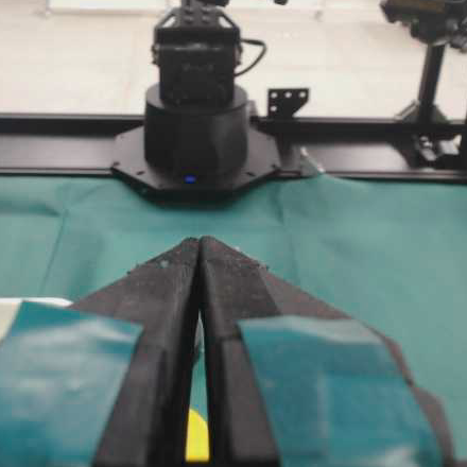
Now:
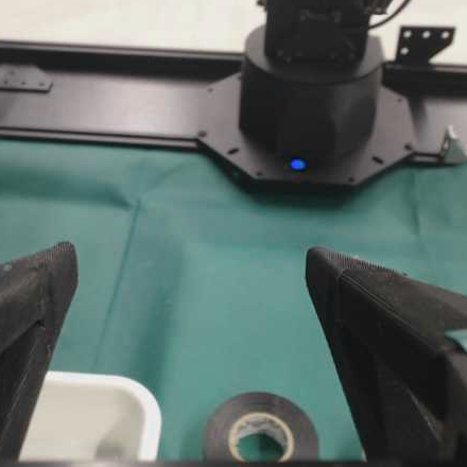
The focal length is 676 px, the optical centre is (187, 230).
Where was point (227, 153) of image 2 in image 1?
[136, 174]
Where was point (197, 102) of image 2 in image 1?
[112, 148]
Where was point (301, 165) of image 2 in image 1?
[193, 179]
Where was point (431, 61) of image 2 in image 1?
[294, 115]
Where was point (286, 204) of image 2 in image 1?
[182, 207]
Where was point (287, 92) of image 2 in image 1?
[177, 123]
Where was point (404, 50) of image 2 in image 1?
[273, 108]
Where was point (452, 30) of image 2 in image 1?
[307, 90]
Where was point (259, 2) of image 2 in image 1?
[154, 62]
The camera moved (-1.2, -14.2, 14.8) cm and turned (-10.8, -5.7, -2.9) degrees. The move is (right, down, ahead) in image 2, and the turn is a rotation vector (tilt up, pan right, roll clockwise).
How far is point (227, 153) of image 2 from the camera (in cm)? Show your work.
Same point in image 1: (136, 174)
Lens distortion: small
With the camera's turn undone = (136, 174) rotated by (10.8, 5.7, 2.9) degrees = (209, 41)
Disparity in y = 41 - 153 = -112 px
Pixels from centre = 41 - 230 = -189 px
Depth = (focal length * move down - pixels from centre * move ahead) / disparity = (676 * (-14.2) - (-189) * 14.8) / (-112) = (-9599.2 - (-2797.2)) / (-112) = -6802 / (-112) = 60.7 cm
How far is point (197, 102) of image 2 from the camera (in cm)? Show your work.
Same point in image 1: (112, 148)
Lens distortion: small
With the camera's turn undone = (112, 148) rotated by (10.8, 5.7, 2.9) degrees = (186, 13)
Disparity in y = 13 - 102 = -89 px
Pixels from centre = 13 - 230 = -217 px
Depth = (focal length * move down - pixels from centre * move ahead) / disparity = (676 * (-14.2) - (-217) * 14.8) / (-89) = (-9599.2 - (-3211.6)) / (-89) = -6387.6 / (-89) = 71.8 cm
